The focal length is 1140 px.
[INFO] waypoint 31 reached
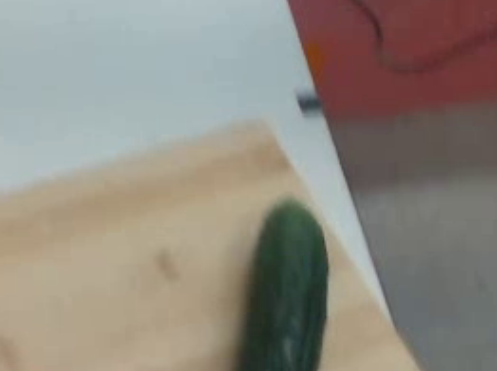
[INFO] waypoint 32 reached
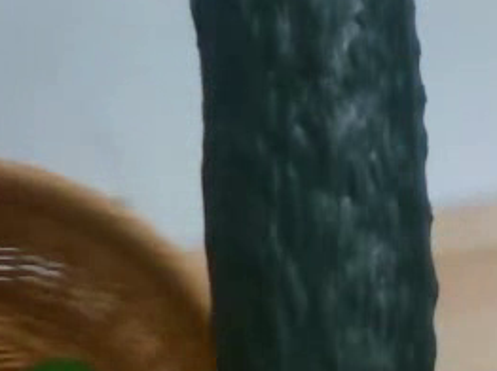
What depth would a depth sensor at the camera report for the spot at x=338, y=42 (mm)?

143

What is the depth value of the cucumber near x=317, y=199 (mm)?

142

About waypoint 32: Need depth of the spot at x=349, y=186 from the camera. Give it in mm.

143

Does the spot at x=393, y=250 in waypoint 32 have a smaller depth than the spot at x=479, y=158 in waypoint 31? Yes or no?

Yes

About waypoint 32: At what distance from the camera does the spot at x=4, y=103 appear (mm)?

525

